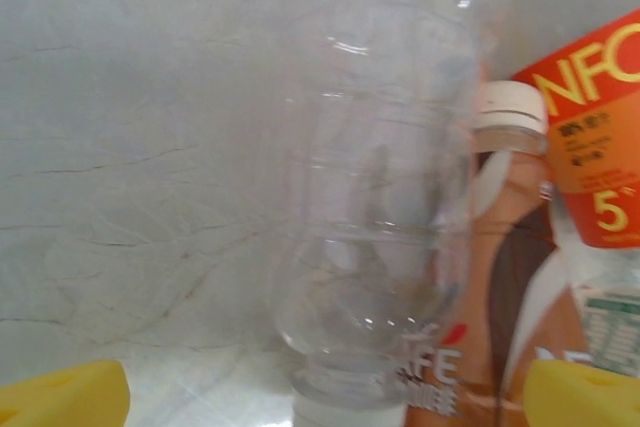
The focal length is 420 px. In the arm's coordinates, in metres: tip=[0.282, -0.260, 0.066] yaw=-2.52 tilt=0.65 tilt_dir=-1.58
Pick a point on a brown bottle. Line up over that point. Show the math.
Brown bottle: at (499, 319)
Going straight down, the gripper lands at: (265, 339)
Error right in the image ≈ 0.051 m
Error up in the image ≈ 0.010 m
Image right, in the arm's axes = (cos(yaw), sin(yaw)) = (cos(-2.52), sin(-2.52)) = (-0.813, -0.582)
Image up, in the arm's axes = (-sin(yaw), cos(yaw)) = (0.582, -0.813)
Move = error right × image right + error up × image up = 0.051 × (-0.813, -0.582) + 0.010 × (0.582, -0.813) = (-0.036, -0.038) m
Goal = tip + move = (0.282, -0.260) + (-0.036, -0.038) = (0.246, -0.298) m
Length of the move = √((-0.036)² + (-0.038)²) = 0.052 m
Lined up before moving (within 0.02 m)? 0.052 ≥ 0.02, so no
